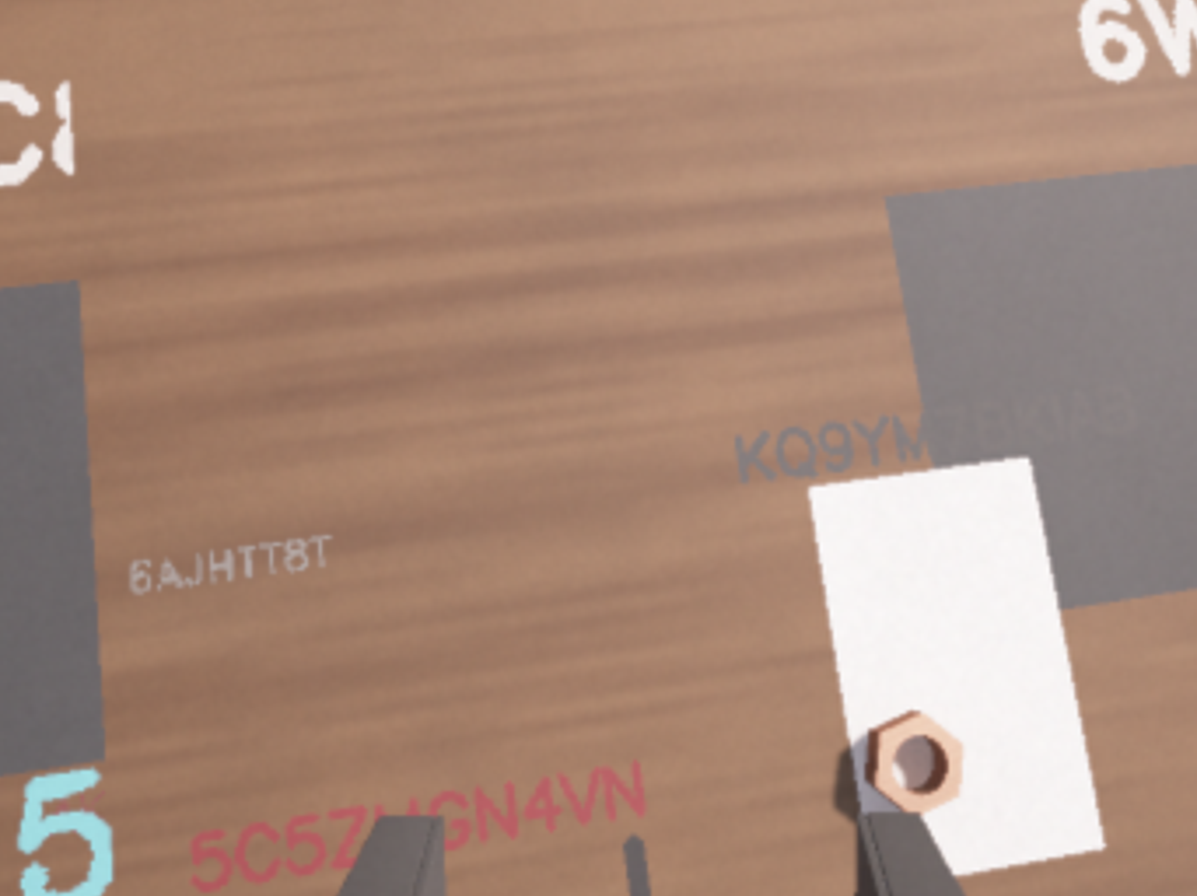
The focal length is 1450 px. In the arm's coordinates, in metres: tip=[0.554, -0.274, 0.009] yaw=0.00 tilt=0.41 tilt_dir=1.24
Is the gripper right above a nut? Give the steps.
Nut: pixel (943, 768)
Going straight down, the gripper lands at: (594, 787)
Error right in the picture ≈ 0.052 m
Error up in the picture ≈ 0.002 m
Picture right, in the arm's axes = (cos(yaw), sin(yaw)) = (cos(0.00), sin(0.00)) = (1.000, 0.000)
Picture up, in the arm's axes = (-sin(yaw), cos(yaw)) = (0.000, 1.000)
Move = error right × picture right + error up × picture up = 0.052 × (1.000, 0.000) + 0.002 × (0.000, 1.000) = (0.052, 0.002) m
New position = tip + move = (0.554, -0.274) + (0.052, 0.002) = (0.606, -0.272) m
Distance to move = √(0.052² + 0.002²) = 0.052 m
Lined up (within 0.02 m)? 0.052 ≥ 0.02, so no
